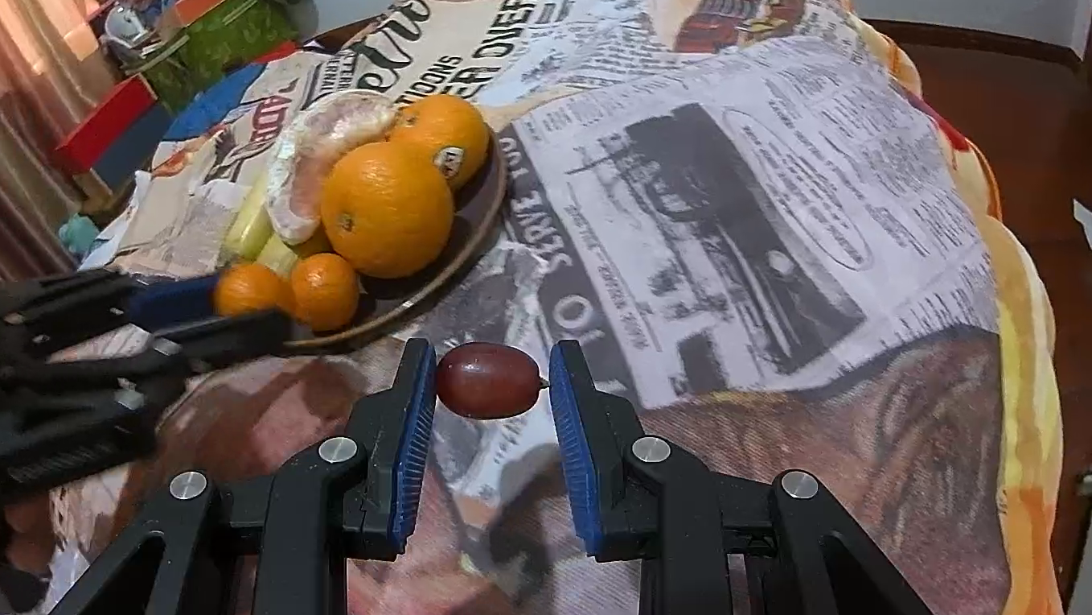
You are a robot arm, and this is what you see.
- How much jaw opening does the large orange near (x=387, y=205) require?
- 6.5 centimetres
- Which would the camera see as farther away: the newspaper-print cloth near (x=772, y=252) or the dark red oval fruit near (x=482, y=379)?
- the newspaper-print cloth
